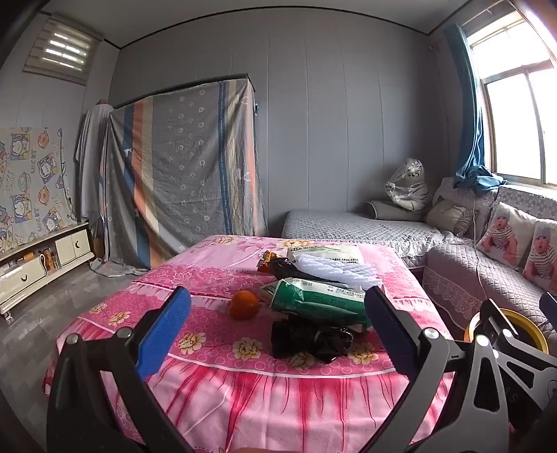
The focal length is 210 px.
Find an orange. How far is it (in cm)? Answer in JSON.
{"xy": [244, 304], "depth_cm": 36.4}
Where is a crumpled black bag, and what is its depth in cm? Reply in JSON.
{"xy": [310, 340], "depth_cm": 27.3}
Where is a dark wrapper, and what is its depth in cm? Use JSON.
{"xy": [289, 268], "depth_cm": 35.0}
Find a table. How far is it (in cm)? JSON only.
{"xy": [215, 390], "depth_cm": 19.5}
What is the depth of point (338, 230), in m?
1.40
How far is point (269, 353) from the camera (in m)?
0.27
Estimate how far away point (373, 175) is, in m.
2.02
